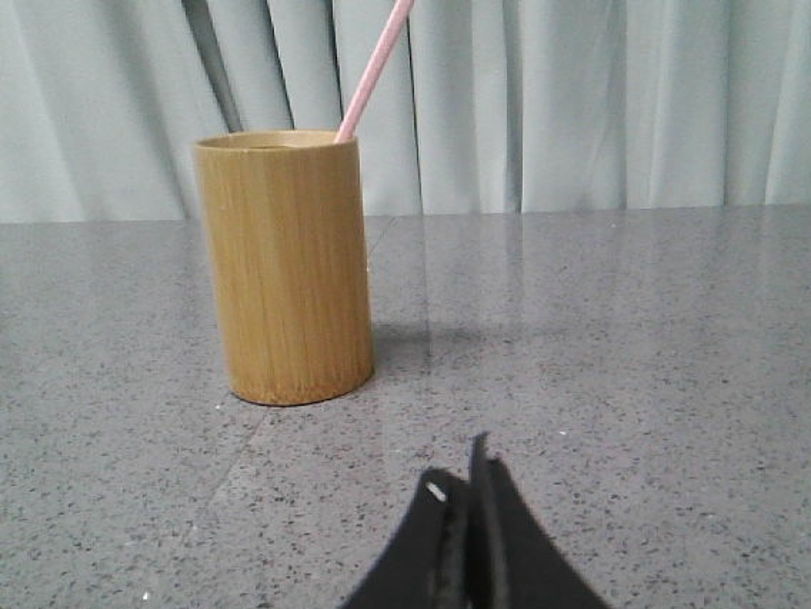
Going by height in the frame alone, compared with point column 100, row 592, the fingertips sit higher.
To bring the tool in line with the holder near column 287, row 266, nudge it left.
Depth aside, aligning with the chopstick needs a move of 43 mm to the left and 69 mm up.
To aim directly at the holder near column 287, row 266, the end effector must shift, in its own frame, down.
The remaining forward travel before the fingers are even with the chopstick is 263 mm.
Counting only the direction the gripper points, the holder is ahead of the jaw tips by 229 mm.
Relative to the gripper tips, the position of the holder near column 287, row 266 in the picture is higher.
